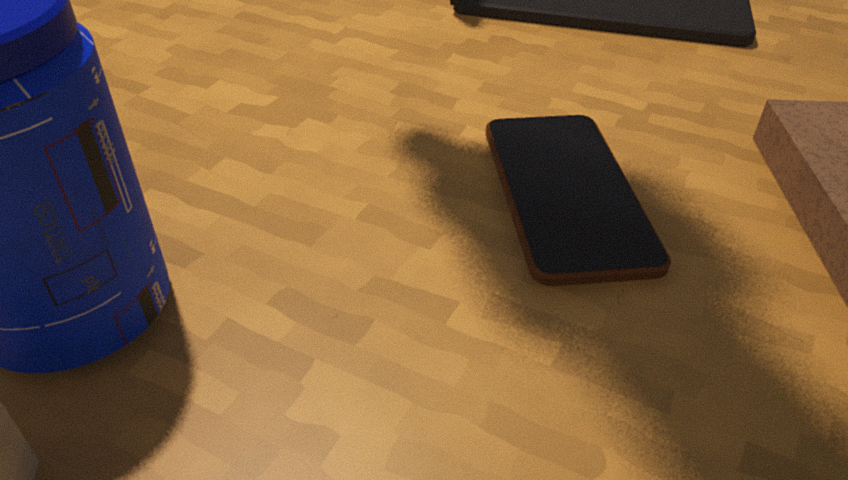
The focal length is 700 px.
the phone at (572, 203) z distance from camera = 0.383 m
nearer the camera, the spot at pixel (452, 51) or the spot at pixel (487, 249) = the spot at pixel (487, 249)
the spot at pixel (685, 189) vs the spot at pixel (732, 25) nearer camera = the spot at pixel (685, 189)
